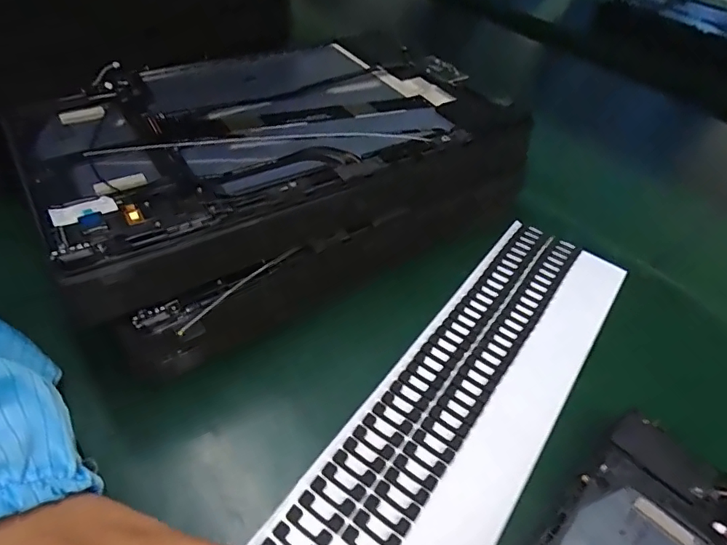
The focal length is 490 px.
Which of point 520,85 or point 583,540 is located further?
point 520,85

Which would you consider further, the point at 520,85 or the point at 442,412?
the point at 520,85

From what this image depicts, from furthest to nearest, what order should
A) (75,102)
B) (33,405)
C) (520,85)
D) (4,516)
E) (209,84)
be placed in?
(520,85) > (209,84) > (75,102) > (33,405) > (4,516)

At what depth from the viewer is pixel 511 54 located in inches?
50.27

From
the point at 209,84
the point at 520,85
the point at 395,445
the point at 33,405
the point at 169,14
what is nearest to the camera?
the point at 33,405

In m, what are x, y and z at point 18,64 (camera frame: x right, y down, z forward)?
(-0.254, -0.154, 0.370)

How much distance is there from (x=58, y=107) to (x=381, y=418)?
0.219m

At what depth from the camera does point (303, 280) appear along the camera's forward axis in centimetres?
24.0

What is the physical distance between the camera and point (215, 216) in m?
0.201

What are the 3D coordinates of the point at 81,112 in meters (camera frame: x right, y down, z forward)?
(-0.142, -0.081, 0.252)

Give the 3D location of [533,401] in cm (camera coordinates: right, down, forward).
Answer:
(8.0, 6.1, 23.1)

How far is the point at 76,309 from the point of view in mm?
184

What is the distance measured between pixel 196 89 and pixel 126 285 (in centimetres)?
14.3

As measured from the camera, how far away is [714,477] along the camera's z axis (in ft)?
0.634

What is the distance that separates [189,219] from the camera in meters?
0.198

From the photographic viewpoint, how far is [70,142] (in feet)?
0.769

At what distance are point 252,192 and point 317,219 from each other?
31 millimetres

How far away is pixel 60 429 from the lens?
173 mm

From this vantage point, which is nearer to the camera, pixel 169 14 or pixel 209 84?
pixel 209 84

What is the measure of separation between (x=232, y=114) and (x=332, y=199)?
0.088m

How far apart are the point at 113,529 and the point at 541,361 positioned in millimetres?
194

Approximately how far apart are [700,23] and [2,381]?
0.792m

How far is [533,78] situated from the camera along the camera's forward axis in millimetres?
1259
